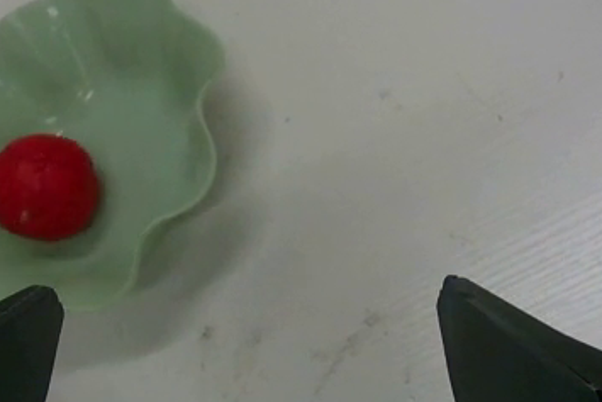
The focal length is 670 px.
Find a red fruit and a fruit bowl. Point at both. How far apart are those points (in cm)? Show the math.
Red fruit: pixel (41, 185), depth ~ 39.5 cm
Fruit bowl: pixel (99, 63), depth ~ 46.0 cm
Gap in the image plane ~ 8.9 cm
Depth gap = 46.0 - 39.5 = 6.5 cm
Distance = sqrt(gap in the image plane**2 + depth gap**2) = sqrt(8.9**2 + 6.5**2) = 11.0 cm
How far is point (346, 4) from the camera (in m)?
0.42
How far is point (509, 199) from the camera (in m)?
0.34
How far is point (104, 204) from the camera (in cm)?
44.2
